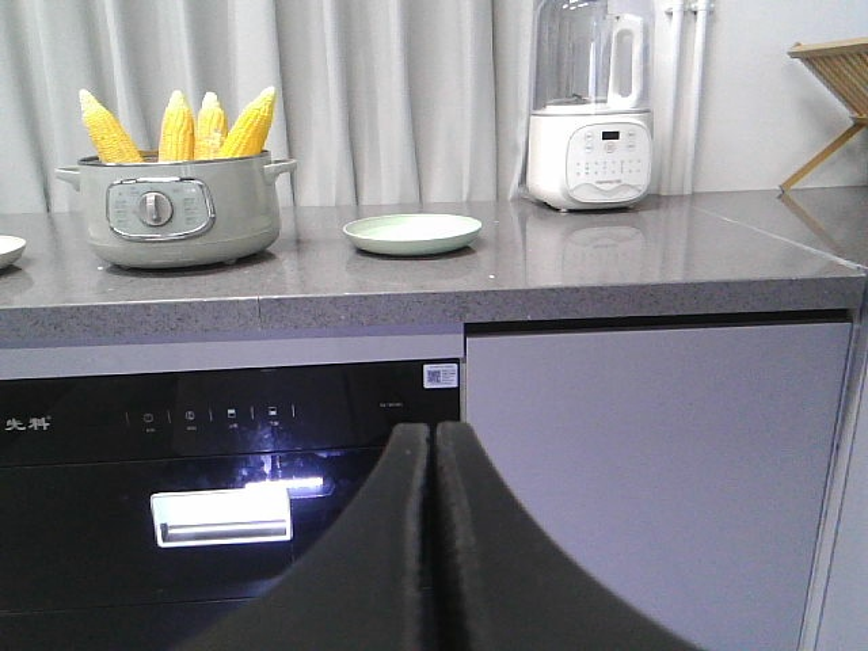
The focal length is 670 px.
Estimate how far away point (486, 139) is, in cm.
131.2
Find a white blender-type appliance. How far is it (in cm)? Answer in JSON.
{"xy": [593, 109], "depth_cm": 113.7}
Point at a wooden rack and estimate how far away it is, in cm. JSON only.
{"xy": [827, 80], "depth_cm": 123.5}
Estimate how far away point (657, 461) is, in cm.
83.6
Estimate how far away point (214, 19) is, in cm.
123.4
